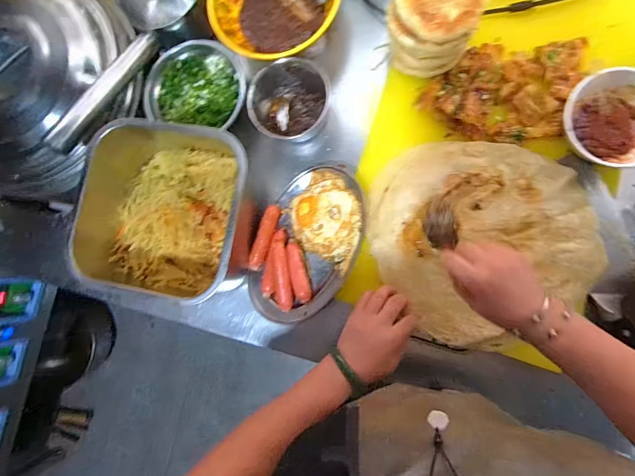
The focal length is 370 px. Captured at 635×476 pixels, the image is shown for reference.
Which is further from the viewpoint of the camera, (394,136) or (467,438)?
(394,136)

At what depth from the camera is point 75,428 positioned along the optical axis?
4.462 ft

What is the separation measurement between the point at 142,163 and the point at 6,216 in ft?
1.680

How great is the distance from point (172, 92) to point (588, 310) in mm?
710

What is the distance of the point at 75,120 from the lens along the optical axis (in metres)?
0.526

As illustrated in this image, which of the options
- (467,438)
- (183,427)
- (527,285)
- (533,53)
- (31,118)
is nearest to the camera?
(467,438)

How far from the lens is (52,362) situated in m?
1.217

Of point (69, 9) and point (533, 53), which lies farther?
point (69, 9)

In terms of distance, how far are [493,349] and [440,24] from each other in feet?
1.413

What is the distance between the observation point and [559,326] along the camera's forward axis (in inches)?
14.06

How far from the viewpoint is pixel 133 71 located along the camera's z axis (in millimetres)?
582

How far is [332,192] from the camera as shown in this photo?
1.772ft

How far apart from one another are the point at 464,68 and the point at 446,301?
33.7 centimetres

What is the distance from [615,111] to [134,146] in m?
0.692

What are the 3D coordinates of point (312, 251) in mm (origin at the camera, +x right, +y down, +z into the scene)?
(-8, 20, 551)

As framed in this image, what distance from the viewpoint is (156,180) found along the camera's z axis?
1.902 feet

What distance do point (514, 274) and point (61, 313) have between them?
52.67 inches

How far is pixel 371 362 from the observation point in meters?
0.446

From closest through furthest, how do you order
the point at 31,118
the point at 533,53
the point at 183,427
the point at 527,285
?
the point at 527,285, the point at 533,53, the point at 31,118, the point at 183,427

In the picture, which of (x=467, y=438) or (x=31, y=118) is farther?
(x=31, y=118)

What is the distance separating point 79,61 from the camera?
1.921 feet

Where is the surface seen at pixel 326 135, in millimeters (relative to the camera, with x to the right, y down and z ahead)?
(15, -169, 601)

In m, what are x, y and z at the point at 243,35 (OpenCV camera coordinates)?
(-0.117, -0.322, 0.582)
